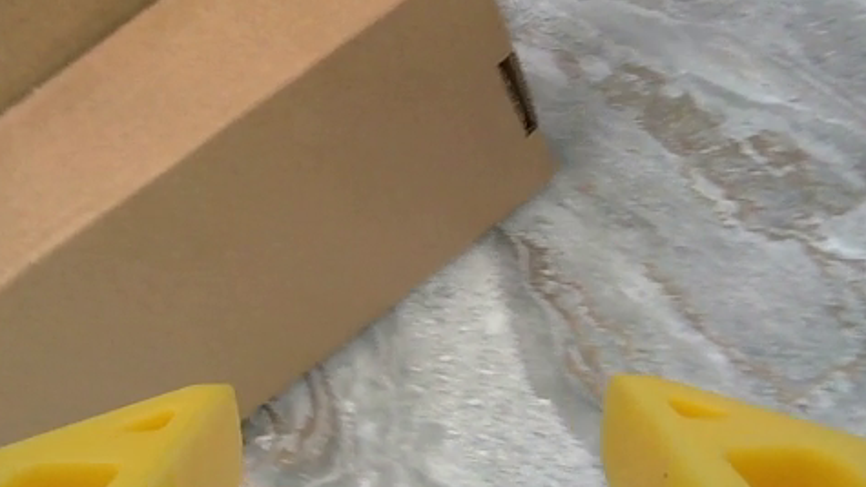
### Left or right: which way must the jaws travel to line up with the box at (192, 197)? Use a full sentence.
The side of the gripper that the box at (192, 197) is on is the left.

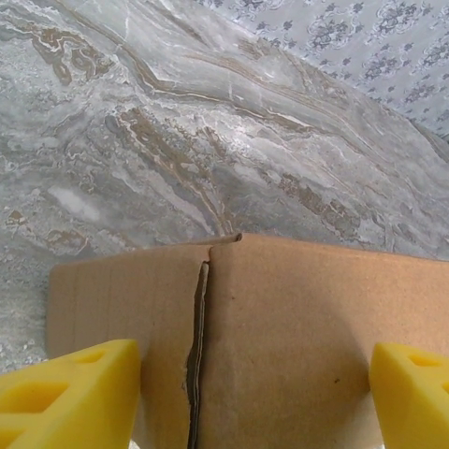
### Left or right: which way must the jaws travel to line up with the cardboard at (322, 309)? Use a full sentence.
The side of the gripper that the cardboard at (322, 309) is on is the right.

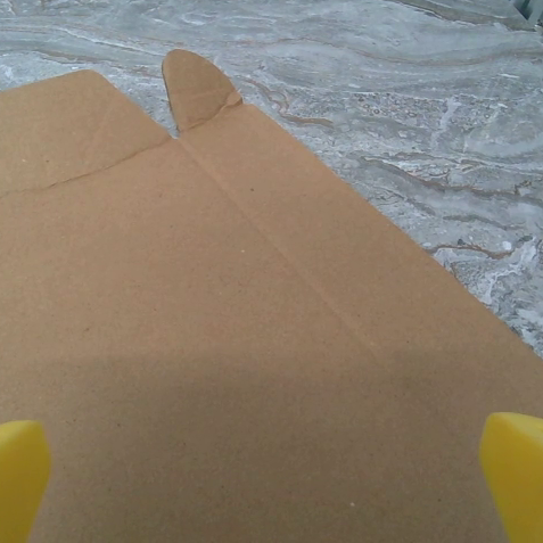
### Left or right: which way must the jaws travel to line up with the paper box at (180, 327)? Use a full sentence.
The side of the gripper that the paper box at (180, 327) is on is the left.

